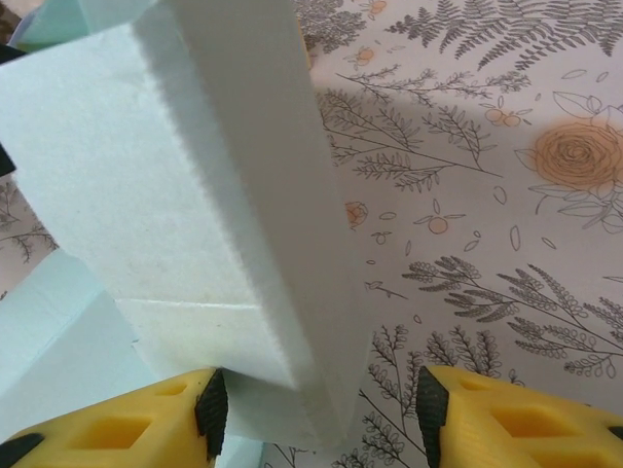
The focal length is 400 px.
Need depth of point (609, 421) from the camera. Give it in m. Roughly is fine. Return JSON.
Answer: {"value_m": 0.06}
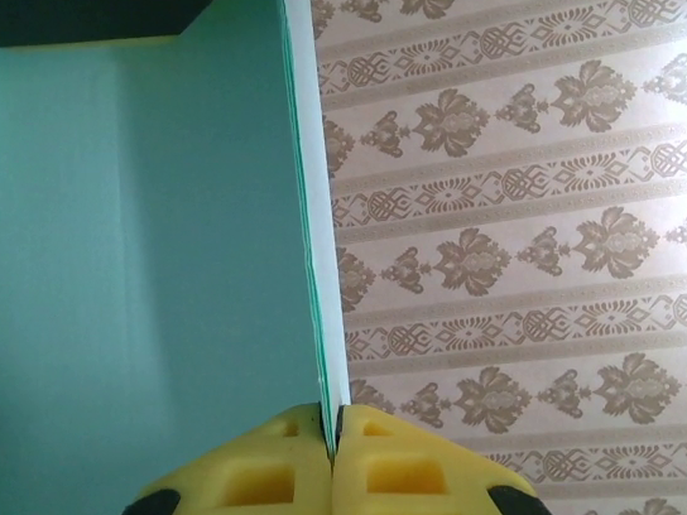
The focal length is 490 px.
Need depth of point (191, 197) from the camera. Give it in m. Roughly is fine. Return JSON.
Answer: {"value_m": 0.17}
